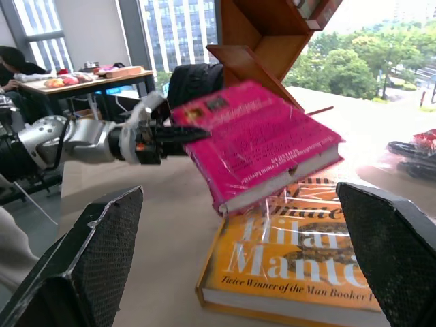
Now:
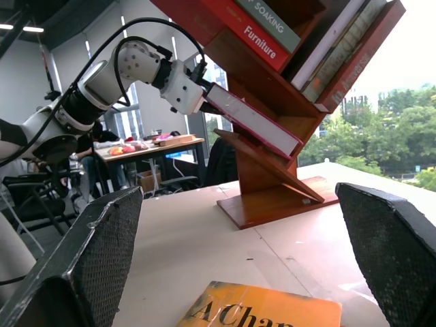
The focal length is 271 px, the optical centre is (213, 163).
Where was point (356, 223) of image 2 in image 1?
on the gripper
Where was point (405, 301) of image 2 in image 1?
on the gripper
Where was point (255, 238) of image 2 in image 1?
hidden
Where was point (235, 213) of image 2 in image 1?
hidden
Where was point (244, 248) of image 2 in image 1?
hidden
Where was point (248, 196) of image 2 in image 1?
hidden
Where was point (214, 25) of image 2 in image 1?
out of view
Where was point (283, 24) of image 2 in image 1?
out of view
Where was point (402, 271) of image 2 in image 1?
on the gripper
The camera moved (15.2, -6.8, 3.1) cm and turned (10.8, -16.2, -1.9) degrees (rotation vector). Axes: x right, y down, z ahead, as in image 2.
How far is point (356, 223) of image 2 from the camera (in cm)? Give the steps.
Same point in image 1: it moves with the camera, so can't triangulate
Depth by eye ≈ 8.7 cm
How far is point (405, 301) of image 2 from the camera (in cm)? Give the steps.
Same point in image 1: it moves with the camera, so can't triangulate
Depth by eye ≈ 6.5 cm
